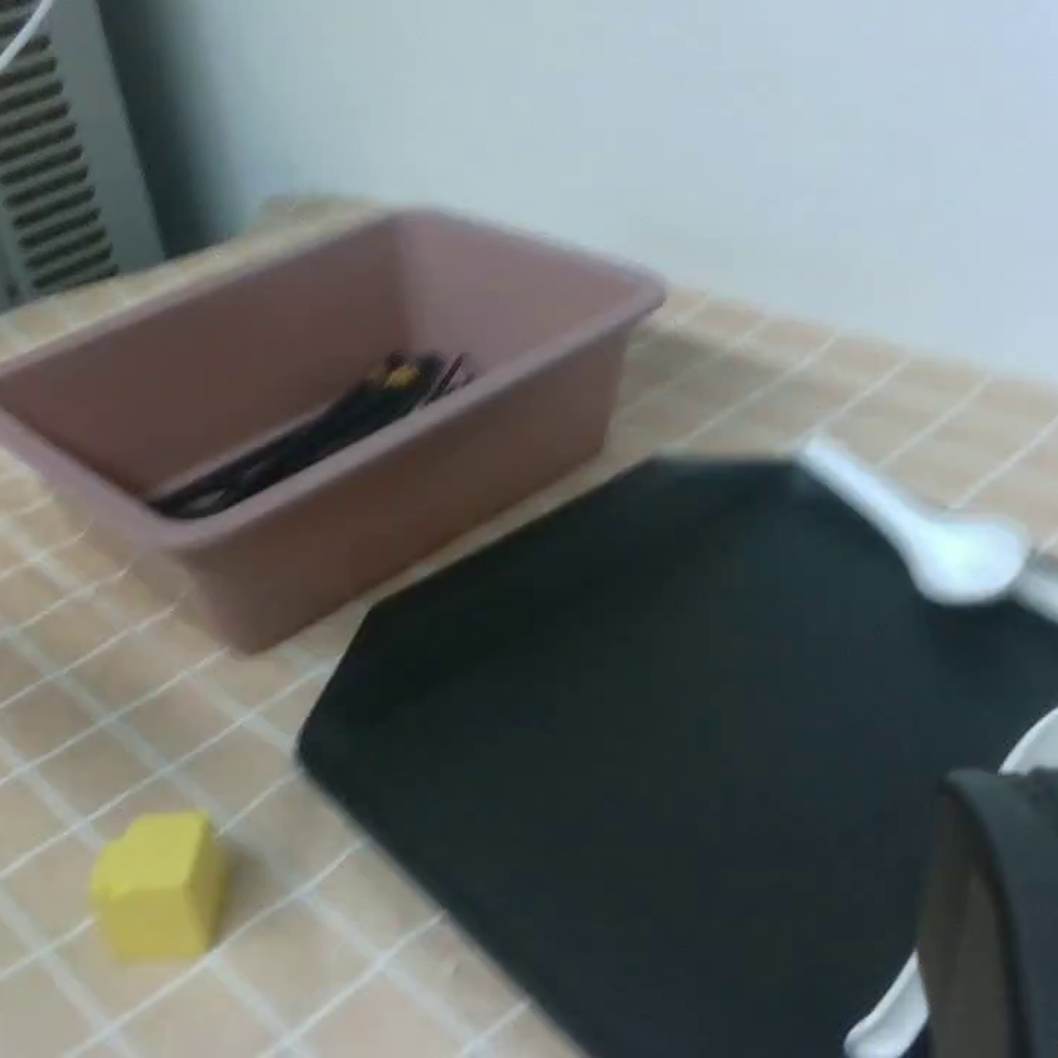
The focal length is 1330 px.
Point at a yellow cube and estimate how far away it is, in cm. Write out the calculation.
Location: (157, 885)
Edge pixels: (159, 813), (159, 963)
Size in the image = 963 − 813 = 150 px
Actual size ≈ 5.3 cm
Distance = focal length × actual size ÷ size in the image = 1330 × 5.3 ÷ 150 = 47.0 cm
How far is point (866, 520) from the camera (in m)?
0.64
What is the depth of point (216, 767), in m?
0.57
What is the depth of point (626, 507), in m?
0.68
